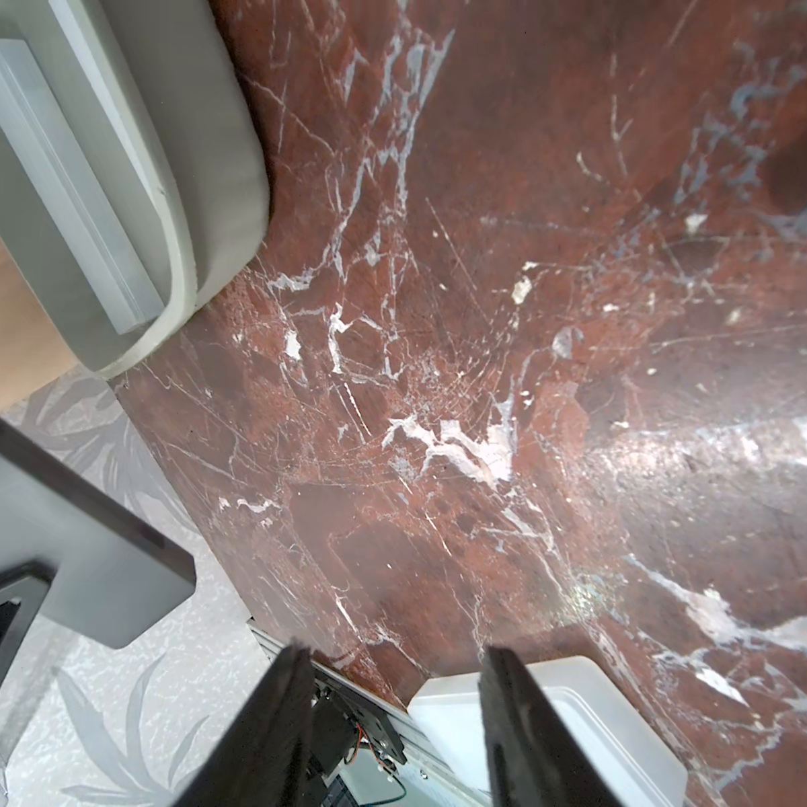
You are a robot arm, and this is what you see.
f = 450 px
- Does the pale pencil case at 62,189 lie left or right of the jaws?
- Left.
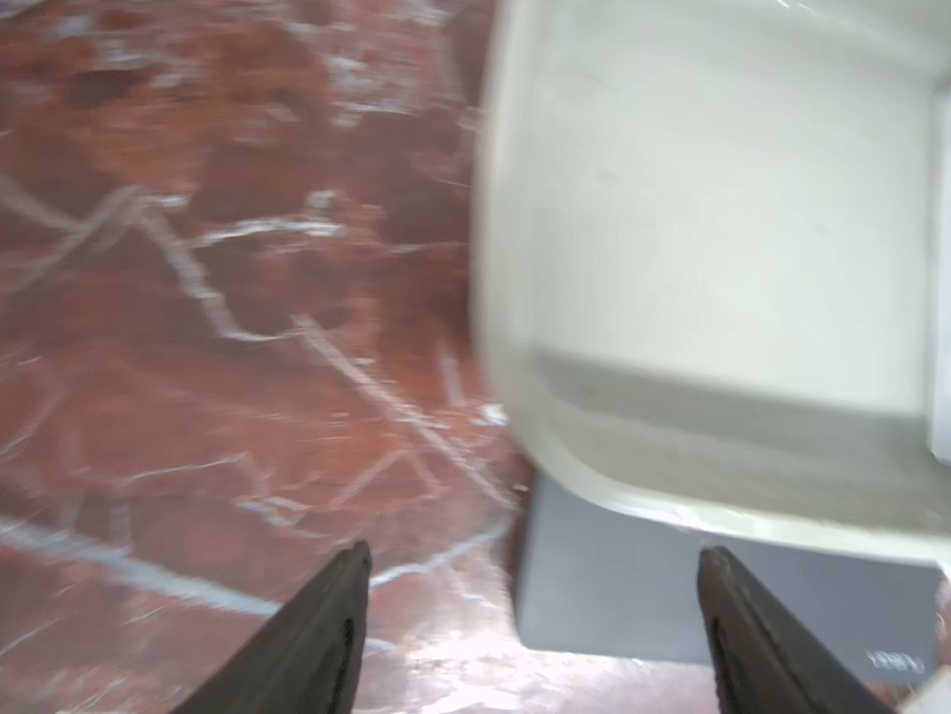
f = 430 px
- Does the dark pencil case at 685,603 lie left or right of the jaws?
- Right.
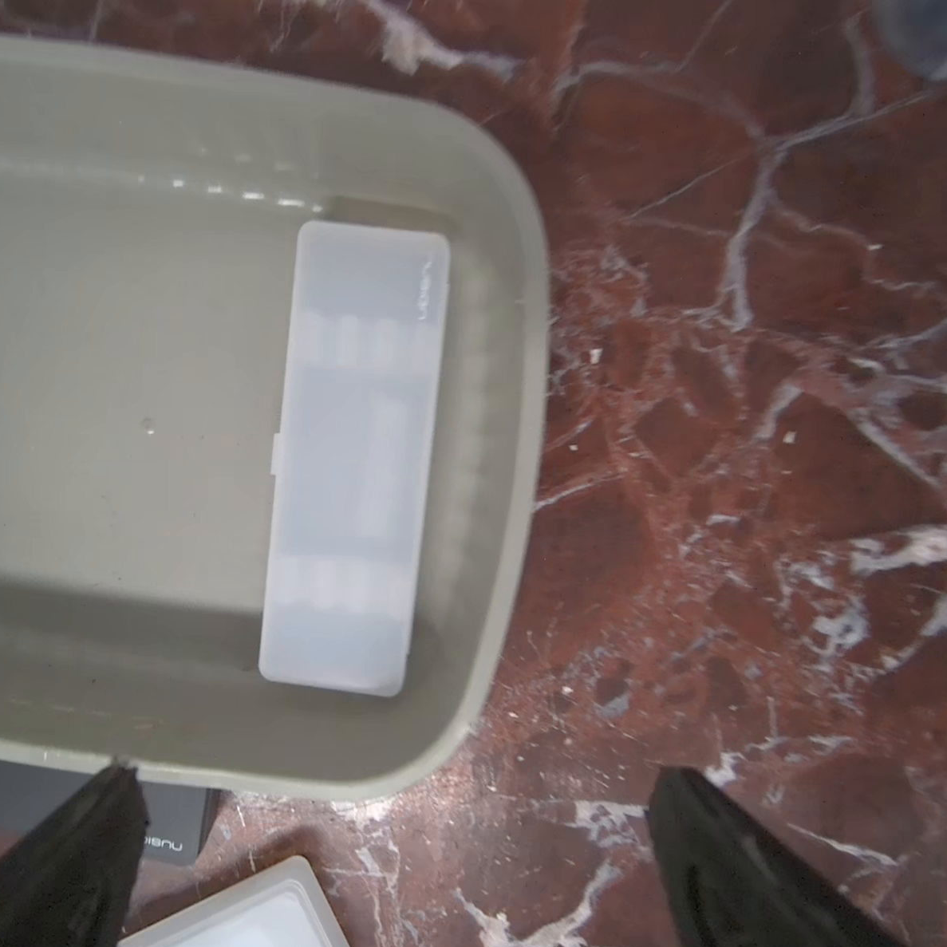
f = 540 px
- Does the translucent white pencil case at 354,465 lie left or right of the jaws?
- Left.
